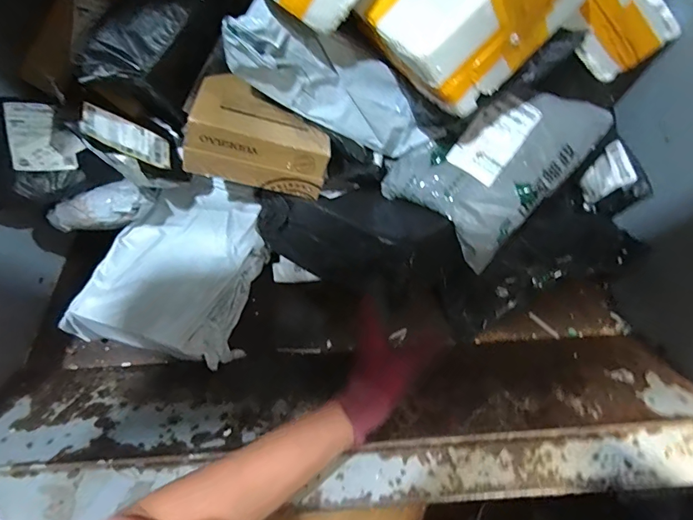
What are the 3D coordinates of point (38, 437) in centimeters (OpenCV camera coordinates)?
(-39.0, 22.5, 53.7)

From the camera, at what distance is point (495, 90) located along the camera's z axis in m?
0.535

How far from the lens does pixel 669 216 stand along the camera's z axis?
0.646 metres

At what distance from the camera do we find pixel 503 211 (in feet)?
1.997

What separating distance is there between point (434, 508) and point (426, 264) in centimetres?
81.7

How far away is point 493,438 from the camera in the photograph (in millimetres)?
519

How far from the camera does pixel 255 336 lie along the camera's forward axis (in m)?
0.701

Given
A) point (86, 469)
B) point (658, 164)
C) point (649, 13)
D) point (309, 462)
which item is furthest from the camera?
point (658, 164)

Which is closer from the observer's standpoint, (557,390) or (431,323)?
(557,390)

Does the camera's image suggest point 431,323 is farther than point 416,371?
Yes

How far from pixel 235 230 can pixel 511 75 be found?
46.1 cm

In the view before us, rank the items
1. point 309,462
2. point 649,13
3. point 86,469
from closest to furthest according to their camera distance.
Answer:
1. point 309,462
2. point 86,469
3. point 649,13

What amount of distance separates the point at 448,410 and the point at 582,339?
29.1cm

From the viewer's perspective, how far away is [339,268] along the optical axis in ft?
2.111

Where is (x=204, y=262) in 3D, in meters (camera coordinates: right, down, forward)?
(-0.219, 0.004, 0.655)

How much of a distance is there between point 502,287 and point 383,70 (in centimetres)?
37.5

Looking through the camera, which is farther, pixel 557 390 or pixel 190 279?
pixel 190 279

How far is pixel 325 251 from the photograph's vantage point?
65.4cm

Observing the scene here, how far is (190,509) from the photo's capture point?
0.361m

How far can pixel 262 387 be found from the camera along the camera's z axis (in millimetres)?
649

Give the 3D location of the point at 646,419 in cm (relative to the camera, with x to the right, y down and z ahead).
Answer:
(38.0, 20.2, 53.6)

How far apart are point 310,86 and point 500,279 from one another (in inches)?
16.24

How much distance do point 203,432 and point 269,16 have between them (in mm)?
525
